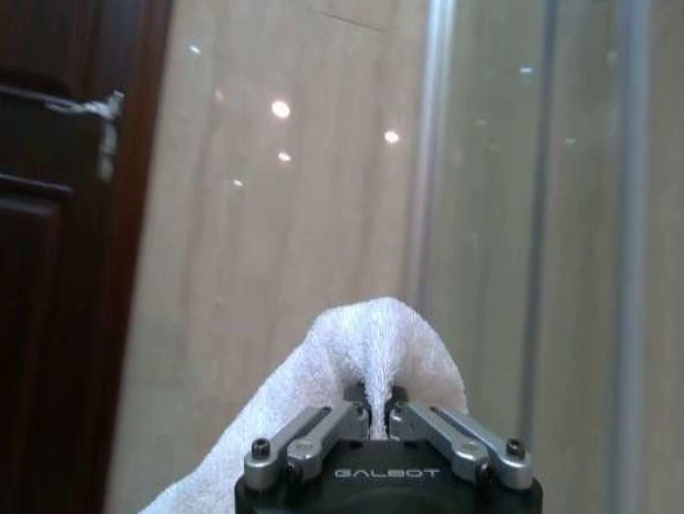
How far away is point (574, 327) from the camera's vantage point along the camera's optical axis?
0.350 m

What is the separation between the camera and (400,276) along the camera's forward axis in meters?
0.765

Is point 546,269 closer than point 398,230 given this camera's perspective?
Yes

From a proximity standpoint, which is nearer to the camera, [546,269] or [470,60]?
[546,269]

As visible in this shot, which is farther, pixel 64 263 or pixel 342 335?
pixel 64 263

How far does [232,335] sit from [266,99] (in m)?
0.353

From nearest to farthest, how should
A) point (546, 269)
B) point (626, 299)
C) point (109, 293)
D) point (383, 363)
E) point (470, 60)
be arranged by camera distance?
1. point (383, 363)
2. point (626, 299)
3. point (546, 269)
4. point (109, 293)
5. point (470, 60)

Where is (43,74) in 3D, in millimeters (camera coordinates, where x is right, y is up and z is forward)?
(-616, 283, 812)

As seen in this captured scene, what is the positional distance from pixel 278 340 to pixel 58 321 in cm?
45.0

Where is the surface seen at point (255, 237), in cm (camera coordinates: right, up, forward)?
(-16.6, 2.7, 74.0)

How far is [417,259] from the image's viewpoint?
74.4 centimetres

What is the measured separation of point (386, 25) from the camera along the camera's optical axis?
0.817 meters

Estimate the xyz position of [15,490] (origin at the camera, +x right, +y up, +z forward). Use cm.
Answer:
(-63.1, -33.9, 74.4)

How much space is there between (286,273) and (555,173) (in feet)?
1.604

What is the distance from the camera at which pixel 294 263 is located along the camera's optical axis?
74.5cm

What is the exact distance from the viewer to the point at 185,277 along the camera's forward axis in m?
0.717

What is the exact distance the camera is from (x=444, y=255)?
743 millimetres

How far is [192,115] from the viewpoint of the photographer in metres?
0.746

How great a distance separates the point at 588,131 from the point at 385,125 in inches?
18.29

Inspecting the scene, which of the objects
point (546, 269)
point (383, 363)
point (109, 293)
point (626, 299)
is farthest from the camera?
point (109, 293)

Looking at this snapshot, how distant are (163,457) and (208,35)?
1.987ft

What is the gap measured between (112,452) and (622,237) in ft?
2.574

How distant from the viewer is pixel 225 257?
72.9 cm
